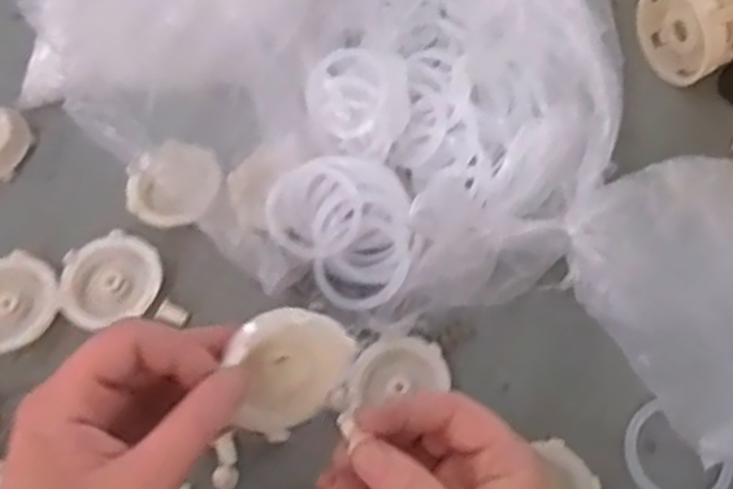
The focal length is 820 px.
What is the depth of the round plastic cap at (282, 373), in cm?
33.7
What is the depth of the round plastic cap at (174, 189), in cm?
50.1
